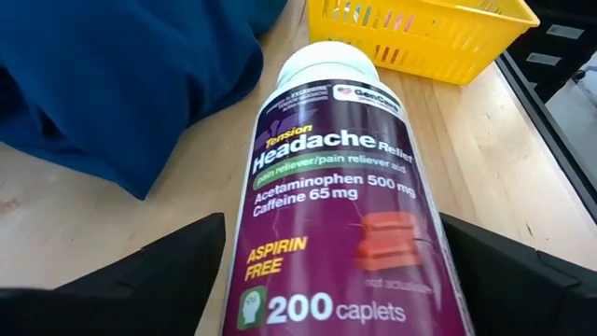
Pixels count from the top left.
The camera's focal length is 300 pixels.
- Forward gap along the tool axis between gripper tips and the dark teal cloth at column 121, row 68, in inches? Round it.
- That'd be 1 in.
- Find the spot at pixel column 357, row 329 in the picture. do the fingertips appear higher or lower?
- In the picture, the fingertips appear higher than the spot at pixel column 357, row 329.
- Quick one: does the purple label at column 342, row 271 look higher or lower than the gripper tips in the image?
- The purple label at column 342, row 271 is lower in the image.
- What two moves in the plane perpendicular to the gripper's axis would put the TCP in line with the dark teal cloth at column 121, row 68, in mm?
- It's 79 mm left and 53 mm up.
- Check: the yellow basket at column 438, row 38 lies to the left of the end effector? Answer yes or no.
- no
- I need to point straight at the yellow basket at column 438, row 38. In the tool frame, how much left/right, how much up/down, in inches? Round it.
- Move the gripper 3 in right and 3 in up.
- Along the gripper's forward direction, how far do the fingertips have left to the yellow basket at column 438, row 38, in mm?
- Estimated 123 mm.
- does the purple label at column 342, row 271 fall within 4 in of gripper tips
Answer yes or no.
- yes
